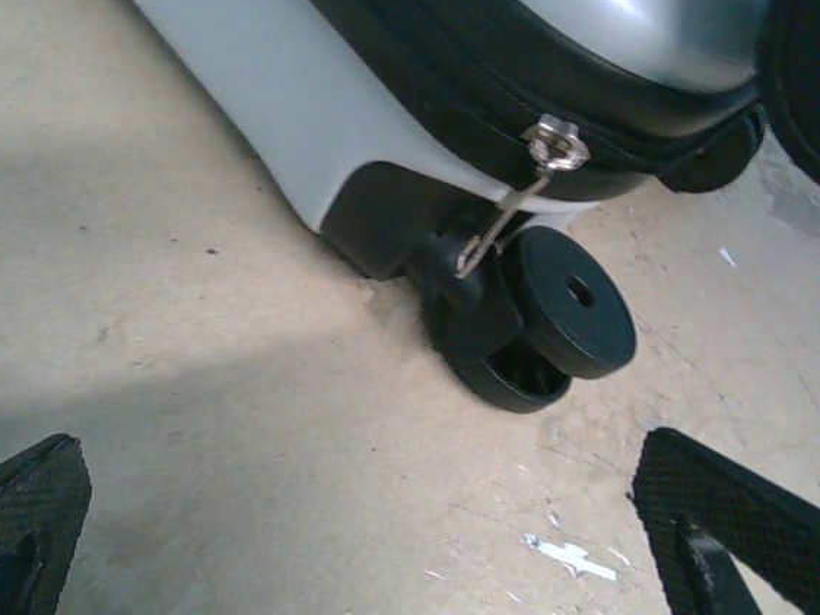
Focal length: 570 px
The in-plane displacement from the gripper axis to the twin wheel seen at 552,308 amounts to 6.1cm right and 2.2cm down.
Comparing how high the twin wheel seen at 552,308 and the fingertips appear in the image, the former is higher.
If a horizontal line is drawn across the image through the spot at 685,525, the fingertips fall above it.
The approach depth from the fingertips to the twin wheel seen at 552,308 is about 8.5cm.
